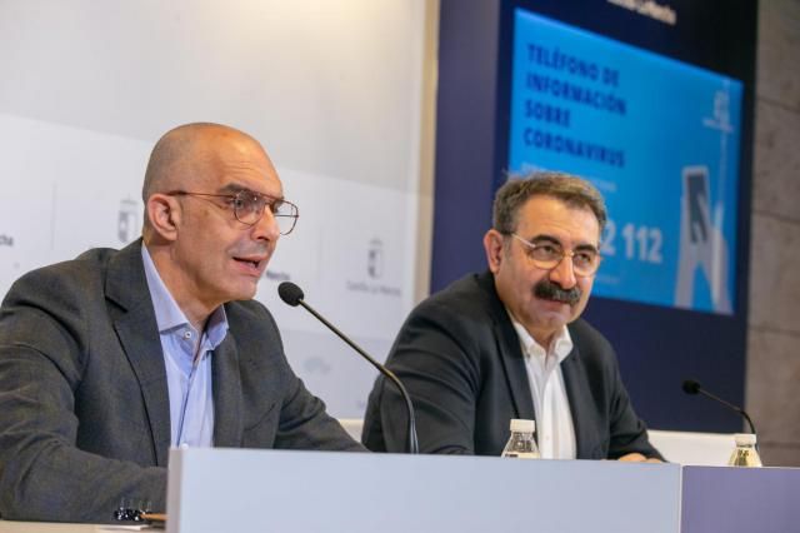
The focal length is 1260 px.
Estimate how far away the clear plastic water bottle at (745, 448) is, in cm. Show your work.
Opposite edges: (728, 463), (762, 463)
Real size ≈ 8.2 cm
Size in the image = 762 - 728 = 34 px
Distance = focal length × real size / size in the image = 1260 × 8.2 / 34 = 303.9 cm
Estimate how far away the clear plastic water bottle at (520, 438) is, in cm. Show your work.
Opposite edges: (520, 419), (520, 458)
Real size ≈ 8.3 cm
Size in the image = 458 - 419 = 39 px
Distance = focal length × real size / size in the image = 1260 × 8.3 / 39 = 268.2 cm
